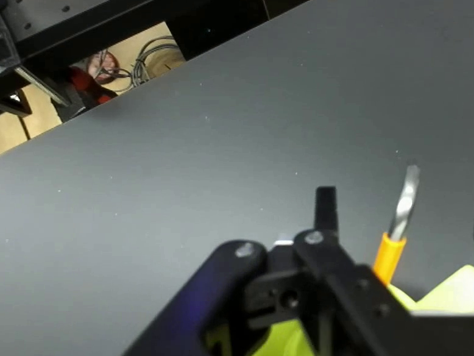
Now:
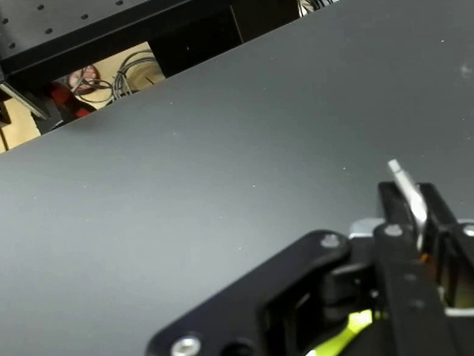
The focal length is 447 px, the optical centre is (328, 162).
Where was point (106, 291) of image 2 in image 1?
[140, 292]
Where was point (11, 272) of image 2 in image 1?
[37, 272]
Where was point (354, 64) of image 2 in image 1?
[401, 36]
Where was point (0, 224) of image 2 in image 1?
[23, 220]
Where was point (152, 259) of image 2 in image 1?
[188, 256]
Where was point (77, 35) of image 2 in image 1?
[96, 12]
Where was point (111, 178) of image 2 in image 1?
[140, 169]
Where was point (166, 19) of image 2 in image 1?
out of view
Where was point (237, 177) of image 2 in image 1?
[277, 164]
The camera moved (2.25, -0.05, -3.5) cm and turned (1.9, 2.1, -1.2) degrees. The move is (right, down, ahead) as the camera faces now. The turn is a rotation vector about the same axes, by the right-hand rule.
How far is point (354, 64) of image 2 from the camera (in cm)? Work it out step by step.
In image 1: (401, 36)
Lens distortion: small
Corrected for the turn = (401, 36) rotated by (-1.9, -2.1, 1.2) degrees = (386, 54)
Shift in x = 386 − 354 = 32 px
Pixels from centre = 386 − 328 = 58 px
Depth = (focal length × move right − pixels from centre × move ahead) ÷ shift = (447 × 2.25 − 58 × (-3.5)) ÷ 32 = (1005.75 − (-203)) ÷ 32 = 1208.75 ÷ 32 = 37.8 cm
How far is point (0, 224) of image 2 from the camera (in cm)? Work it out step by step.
In image 1: (23, 220)
Lens distortion: small
Corrected for the turn = (23, 220) rotated by (-1.9, -2.1, 1.2) degrees = (-5, 230)
Shift in y = 230 − 224 = 6 px, too small to triangulate
Estimated depth ≈ 32.8 cm
